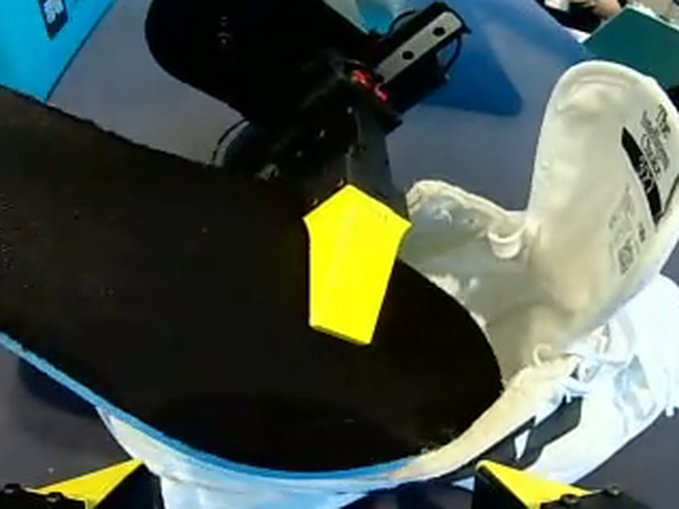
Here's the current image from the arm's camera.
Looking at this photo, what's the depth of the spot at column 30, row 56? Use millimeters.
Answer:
That's 303 millimeters.
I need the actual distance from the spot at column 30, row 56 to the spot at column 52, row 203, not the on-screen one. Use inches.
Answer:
It comes to 13.4 inches.
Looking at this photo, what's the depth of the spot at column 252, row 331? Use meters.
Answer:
Somewhere near 0.105 meters.
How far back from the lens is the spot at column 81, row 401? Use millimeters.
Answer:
188 millimeters, roughly.
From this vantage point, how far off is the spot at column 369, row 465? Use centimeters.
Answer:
Its depth is about 10.5 centimeters.
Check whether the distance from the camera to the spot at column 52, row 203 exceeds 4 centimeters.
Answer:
Yep.
